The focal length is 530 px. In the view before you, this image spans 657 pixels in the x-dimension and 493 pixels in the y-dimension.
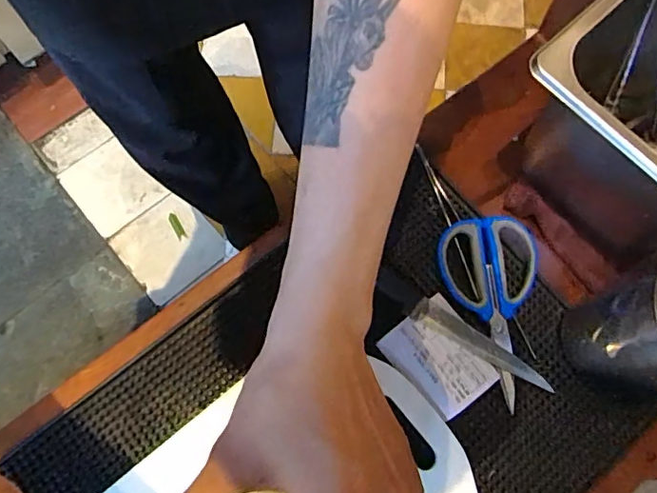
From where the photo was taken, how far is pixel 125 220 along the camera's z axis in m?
1.195

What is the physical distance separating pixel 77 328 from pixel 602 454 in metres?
1.018

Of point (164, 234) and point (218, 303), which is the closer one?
point (218, 303)

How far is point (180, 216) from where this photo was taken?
1191mm

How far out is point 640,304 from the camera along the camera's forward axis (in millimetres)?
384

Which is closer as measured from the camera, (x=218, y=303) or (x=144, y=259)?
(x=218, y=303)

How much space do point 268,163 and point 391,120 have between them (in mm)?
1013

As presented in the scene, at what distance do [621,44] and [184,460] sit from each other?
17.32 inches

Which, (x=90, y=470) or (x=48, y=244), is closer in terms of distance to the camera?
(x=90, y=470)

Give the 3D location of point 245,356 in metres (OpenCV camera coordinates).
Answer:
(-0.064, 0.086, 0.413)

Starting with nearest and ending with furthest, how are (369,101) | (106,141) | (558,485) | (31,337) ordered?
(369,101), (558,485), (31,337), (106,141)

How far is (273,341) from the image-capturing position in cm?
25.7

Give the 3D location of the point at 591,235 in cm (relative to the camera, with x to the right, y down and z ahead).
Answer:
(21.3, -0.9, 41.9)

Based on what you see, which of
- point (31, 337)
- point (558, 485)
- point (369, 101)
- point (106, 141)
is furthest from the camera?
point (106, 141)

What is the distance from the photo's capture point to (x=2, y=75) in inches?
49.70

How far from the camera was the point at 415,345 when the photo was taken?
0.404m

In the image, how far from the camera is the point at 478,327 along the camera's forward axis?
412mm

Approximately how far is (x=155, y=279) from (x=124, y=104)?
539 mm

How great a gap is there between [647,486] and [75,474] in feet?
1.377

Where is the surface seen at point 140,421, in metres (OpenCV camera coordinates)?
(-0.142, 0.132, 0.405)

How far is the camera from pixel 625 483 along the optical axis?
386 millimetres

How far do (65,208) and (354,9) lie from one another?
113.7 cm

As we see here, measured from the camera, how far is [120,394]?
0.412m
